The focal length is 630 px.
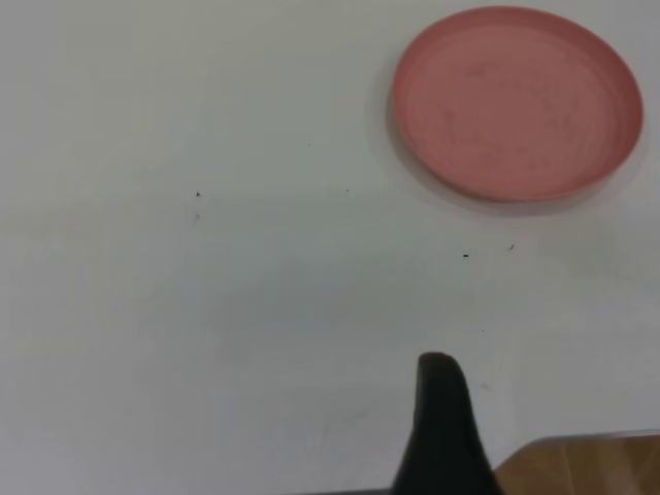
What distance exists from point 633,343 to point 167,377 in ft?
1.034

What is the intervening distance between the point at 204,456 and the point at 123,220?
18.8 cm

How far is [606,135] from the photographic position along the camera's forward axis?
508 millimetres

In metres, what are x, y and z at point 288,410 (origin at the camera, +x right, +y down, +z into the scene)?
(-0.032, 0.102, 0.413)

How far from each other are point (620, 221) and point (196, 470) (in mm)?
348

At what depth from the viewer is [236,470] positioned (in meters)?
0.397

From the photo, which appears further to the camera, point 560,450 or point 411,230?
point 411,230

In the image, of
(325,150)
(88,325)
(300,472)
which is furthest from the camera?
(325,150)

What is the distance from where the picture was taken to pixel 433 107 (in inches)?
20.54

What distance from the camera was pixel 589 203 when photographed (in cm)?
48.1

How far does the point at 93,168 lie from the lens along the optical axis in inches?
19.63

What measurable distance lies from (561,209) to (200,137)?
0.943 feet

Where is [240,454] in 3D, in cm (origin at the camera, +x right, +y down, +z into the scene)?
(-6.1, 12.6, 40.1)

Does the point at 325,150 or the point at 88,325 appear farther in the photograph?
the point at 325,150

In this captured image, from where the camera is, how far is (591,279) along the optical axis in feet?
1.491

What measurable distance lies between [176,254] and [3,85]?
0.749 feet

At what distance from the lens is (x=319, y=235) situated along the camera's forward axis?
47.2 centimetres

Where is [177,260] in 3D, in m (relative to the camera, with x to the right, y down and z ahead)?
(-0.116, 0.004, 0.463)

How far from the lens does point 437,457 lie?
0.089 meters

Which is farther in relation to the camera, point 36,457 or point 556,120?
point 556,120

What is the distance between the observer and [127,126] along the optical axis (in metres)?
0.516

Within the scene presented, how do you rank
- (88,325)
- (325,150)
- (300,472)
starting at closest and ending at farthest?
(300,472), (88,325), (325,150)

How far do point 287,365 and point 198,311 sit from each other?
0.075 meters
